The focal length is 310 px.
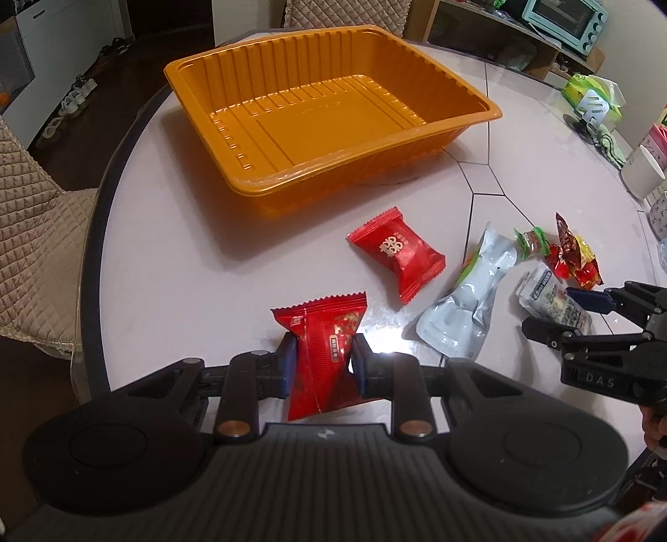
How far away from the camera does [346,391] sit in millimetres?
138

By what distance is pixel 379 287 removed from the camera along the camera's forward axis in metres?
0.221

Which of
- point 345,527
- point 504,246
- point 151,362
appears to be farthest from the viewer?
point 504,246

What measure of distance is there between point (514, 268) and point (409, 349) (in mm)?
133

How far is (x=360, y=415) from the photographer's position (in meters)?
0.177

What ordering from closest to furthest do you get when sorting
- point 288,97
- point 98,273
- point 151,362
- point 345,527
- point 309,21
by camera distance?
point 345,527 → point 151,362 → point 98,273 → point 288,97 → point 309,21

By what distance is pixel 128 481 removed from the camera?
3.7 cm

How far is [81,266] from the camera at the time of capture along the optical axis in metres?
0.200

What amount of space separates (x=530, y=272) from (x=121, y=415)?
306 mm

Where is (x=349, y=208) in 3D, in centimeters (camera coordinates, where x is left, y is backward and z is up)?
(-1.9, -25.1, 4.5)

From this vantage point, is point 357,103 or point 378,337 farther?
point 357,103

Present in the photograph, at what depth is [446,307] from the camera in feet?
0.668

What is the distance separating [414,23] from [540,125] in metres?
0.739

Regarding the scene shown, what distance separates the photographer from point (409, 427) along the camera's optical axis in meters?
0.060

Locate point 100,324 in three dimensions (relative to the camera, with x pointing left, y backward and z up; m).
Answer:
(0.166, -0.181, -0.044)

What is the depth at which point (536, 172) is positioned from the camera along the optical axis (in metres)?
0.321

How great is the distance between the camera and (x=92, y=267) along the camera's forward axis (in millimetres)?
200

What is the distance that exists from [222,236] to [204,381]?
0.154m

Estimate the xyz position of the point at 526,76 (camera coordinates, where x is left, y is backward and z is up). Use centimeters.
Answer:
(-46.8, -51.5, 43.9)

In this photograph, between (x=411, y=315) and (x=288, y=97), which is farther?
(x=288, y=97)

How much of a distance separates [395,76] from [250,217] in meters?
0.257

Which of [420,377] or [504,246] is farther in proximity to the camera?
[504,246]

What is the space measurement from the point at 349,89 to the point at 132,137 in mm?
260
